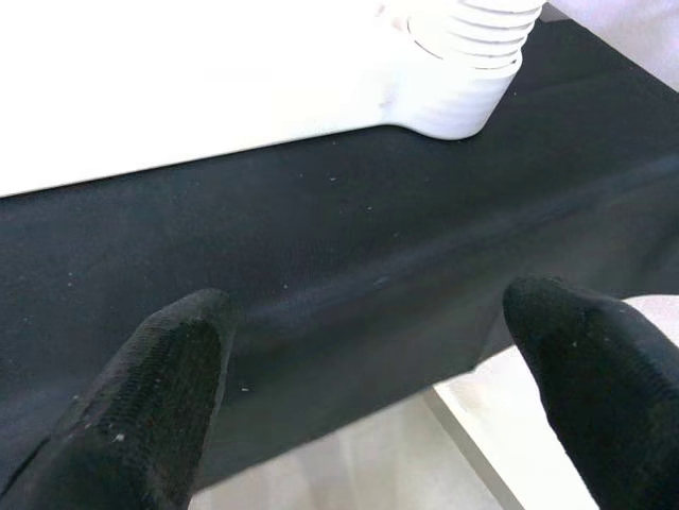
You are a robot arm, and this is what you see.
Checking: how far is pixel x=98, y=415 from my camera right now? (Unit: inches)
2.3

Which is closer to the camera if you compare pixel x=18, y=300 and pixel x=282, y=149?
pixel x=18, y=300

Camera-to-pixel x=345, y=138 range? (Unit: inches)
8.4

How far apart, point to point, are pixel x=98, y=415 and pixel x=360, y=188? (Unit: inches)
6.0

